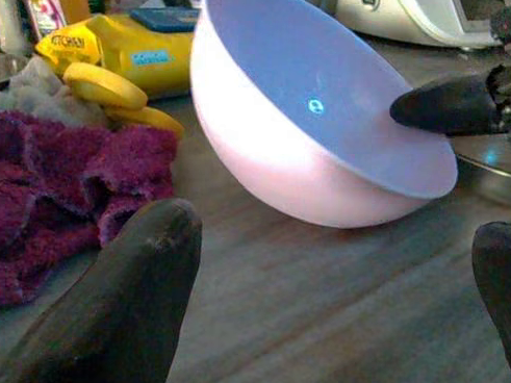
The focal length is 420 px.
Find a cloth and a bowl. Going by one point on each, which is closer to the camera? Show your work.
Cloth: at (58, 187), depth ~ 19.2 cm
Bowl: at (295, 95), depth ~ 24.4 cm
Comparison: 19.2 < 24.4
Closer to the camera: cloth
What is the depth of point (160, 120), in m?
0.26
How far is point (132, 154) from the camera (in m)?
0.20
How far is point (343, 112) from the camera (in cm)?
25.0
